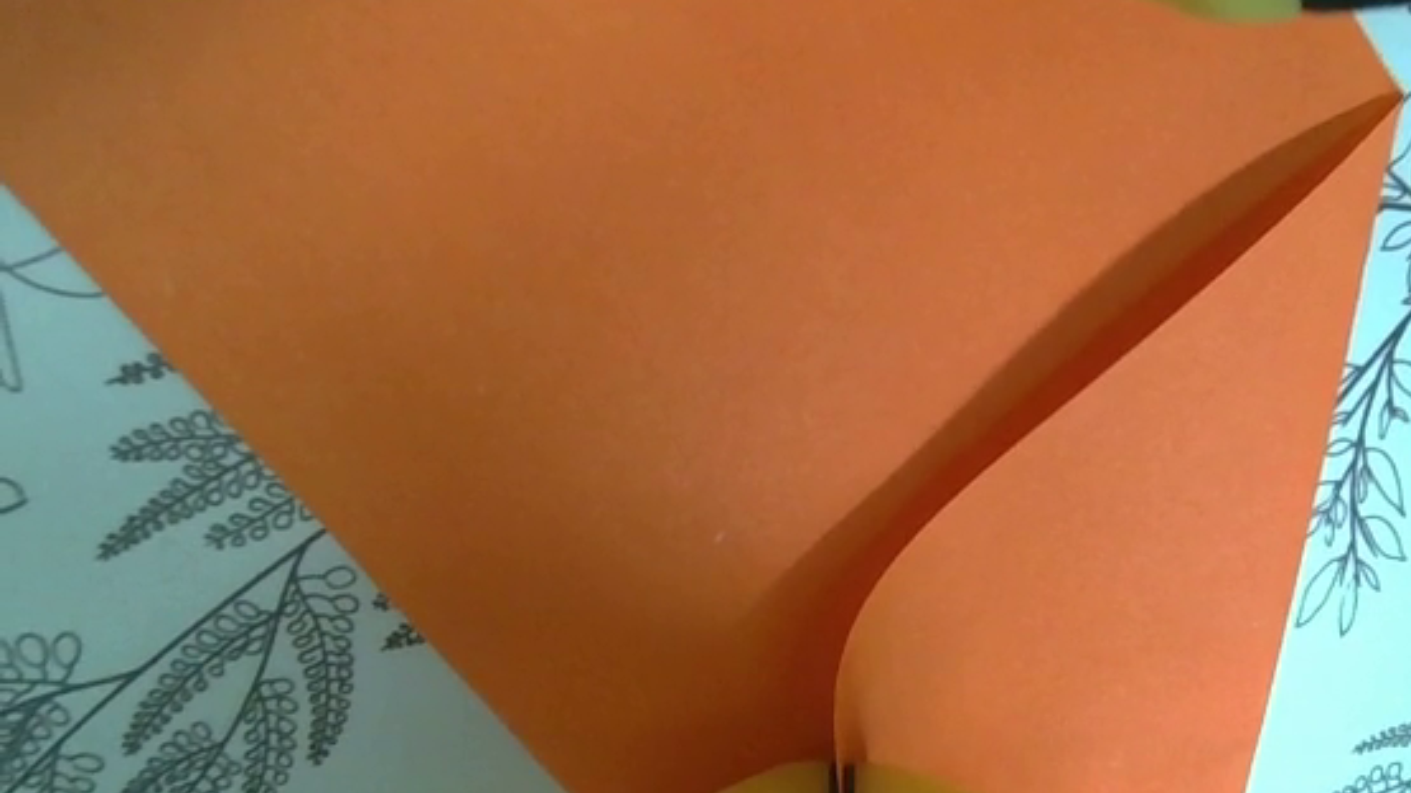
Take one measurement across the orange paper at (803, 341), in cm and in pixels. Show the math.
Actual span: about 10.8 cm
Endpoints: (92, 271), (1332, 394)
Span in the image = sqrt((1332 - 92)^2 + (394 - 271)^2) = 1246 px
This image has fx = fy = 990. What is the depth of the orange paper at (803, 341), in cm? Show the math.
Depth = focal length * actual span / span in the image = 990 * 10.8 / 1246 = 8.6 cm
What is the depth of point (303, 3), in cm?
7.2
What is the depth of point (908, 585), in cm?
9.2
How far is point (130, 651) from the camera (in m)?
0.078
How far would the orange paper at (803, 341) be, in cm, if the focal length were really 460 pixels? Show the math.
Depth = focal length * actual span / span in the image = 460 * 10.8 / 1246 = 4.0 cm
